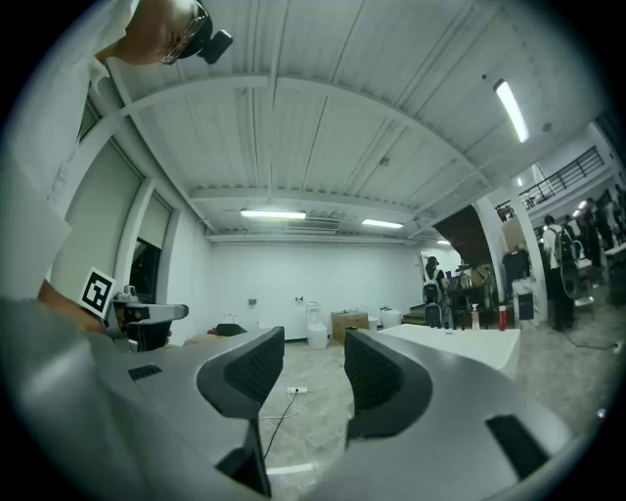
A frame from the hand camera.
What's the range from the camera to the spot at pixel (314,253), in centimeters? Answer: 403.6 centimeters
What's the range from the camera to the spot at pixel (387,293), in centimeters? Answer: 424.0 centimeters
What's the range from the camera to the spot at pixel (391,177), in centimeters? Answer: 225.6 centimeters
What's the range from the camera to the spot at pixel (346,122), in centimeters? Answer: 138.4 centimeters
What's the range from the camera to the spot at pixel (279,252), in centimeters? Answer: 383.6 centimeters
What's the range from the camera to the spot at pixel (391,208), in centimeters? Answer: 295.2 centimeters
